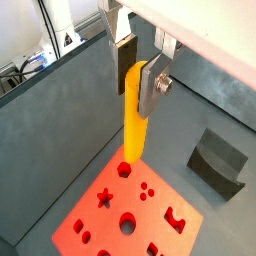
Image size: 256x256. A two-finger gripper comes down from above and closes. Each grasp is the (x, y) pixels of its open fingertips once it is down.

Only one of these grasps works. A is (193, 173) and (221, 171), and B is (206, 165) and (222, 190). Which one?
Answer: A

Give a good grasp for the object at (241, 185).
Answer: [[208, 187], [218, 168]]

